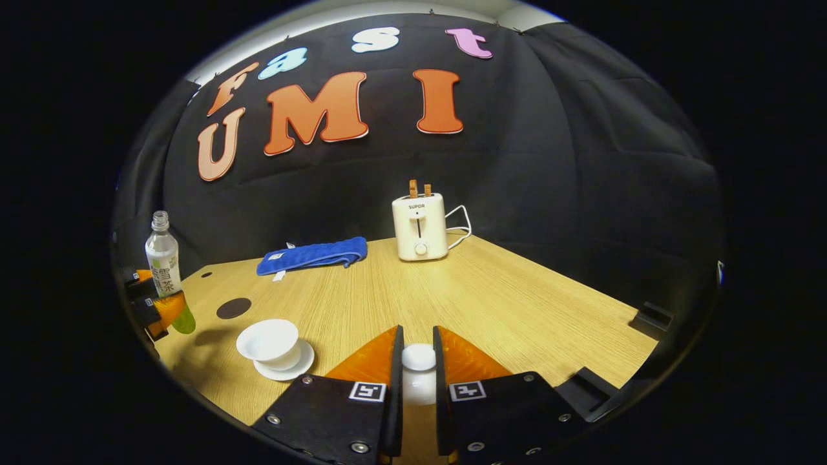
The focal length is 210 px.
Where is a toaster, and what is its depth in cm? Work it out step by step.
Pixel: (419, 228)
Edges: (394, 223), (445, 217)
Span in the image = √((445 - 394)² + (223 - 217)²) = 51 px
Real span ≈ 12.6 cm
Depth = focal length · real span / span in the image = 210 · 12.6 / 51 = 51.9 cm
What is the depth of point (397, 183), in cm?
69.7
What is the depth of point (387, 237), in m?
0.765
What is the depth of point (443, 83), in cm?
57.0
